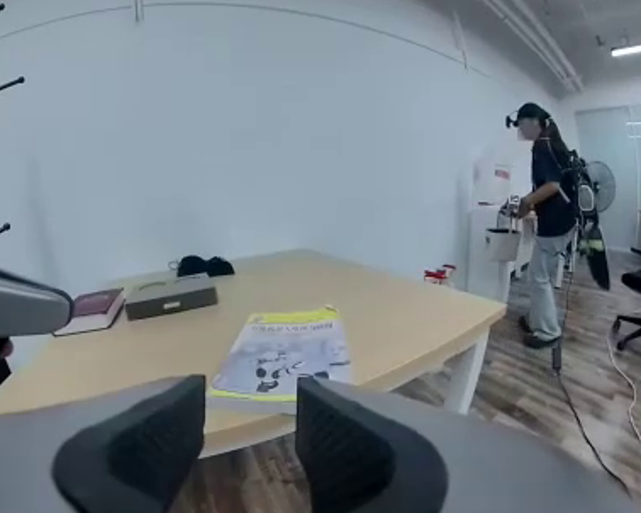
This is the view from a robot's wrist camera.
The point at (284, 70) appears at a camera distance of 47.5 inches.
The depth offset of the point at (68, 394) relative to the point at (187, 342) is -7.6 inches.
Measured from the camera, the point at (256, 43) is 43.7 inches away.
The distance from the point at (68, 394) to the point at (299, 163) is 52.1 inches.
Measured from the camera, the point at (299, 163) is 52.2 inches away.
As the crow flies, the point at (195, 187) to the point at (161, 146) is 9.9 inches.
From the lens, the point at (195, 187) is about 42.4 inches away.
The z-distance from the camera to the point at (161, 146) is 38.1 inches.
